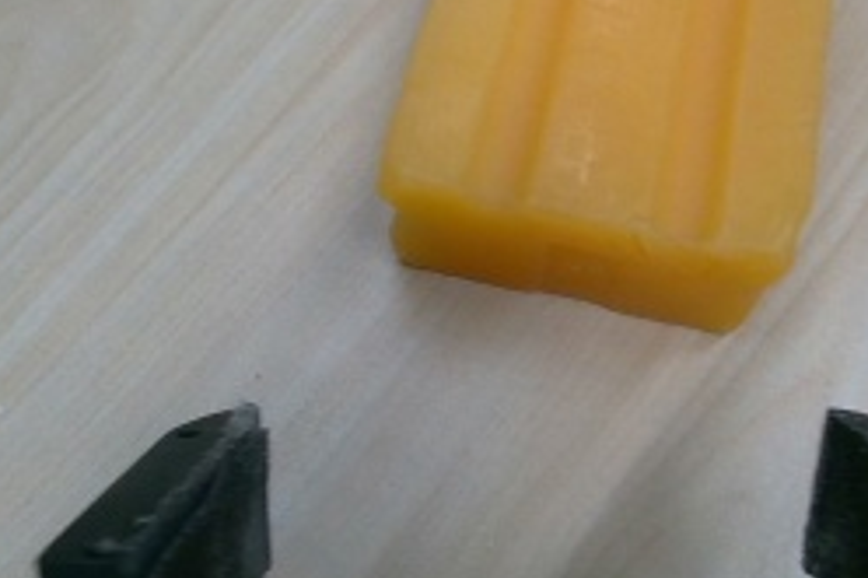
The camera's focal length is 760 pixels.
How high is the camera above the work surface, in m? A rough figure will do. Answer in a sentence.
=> The lens's height over the work surface is 0.14 m.
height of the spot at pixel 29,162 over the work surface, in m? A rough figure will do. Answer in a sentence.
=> Relative to the work surface, the height of the spot at pixel 29,162 is 0.00 m.
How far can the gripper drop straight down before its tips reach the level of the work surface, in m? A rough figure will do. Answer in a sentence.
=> The tool tip's height over the work surface is 0.03 m.
